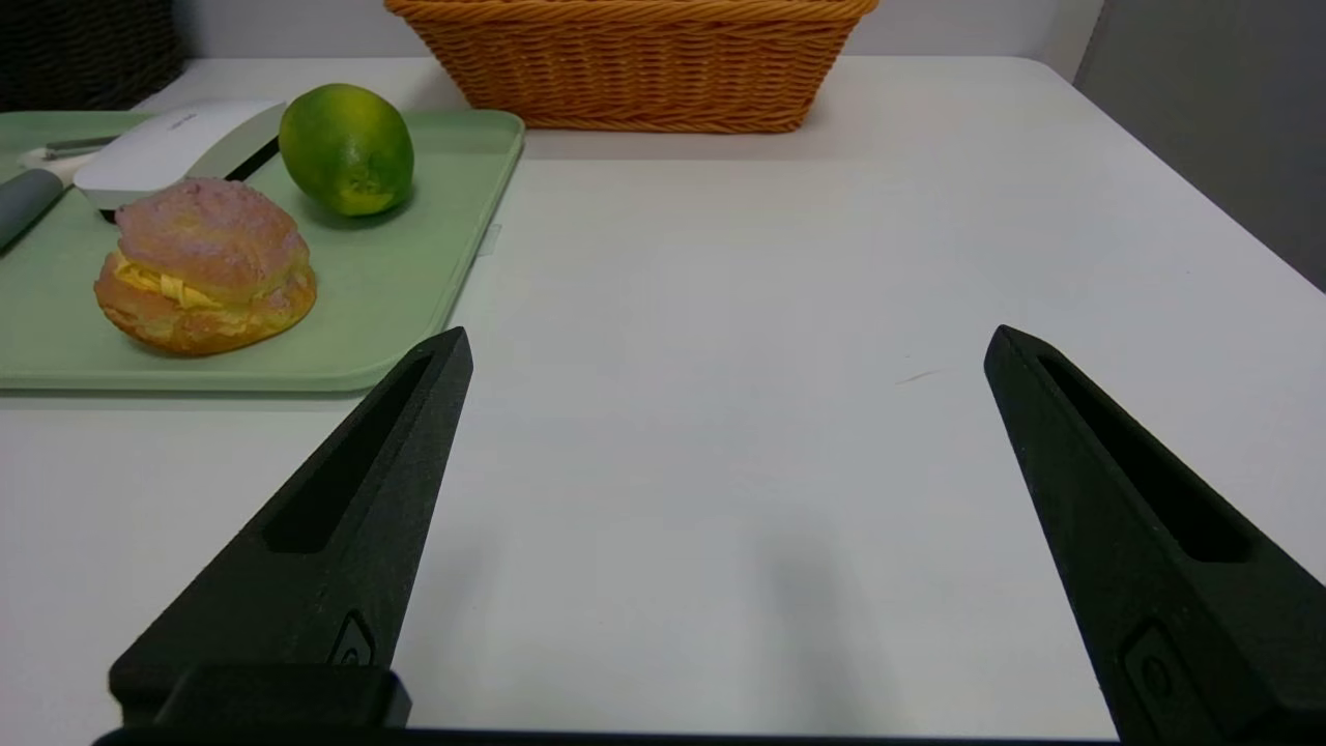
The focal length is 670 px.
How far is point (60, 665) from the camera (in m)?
0.184
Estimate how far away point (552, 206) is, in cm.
37.0
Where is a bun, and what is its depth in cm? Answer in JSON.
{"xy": [204, 286], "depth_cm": 25.8}
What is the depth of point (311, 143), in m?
0.324
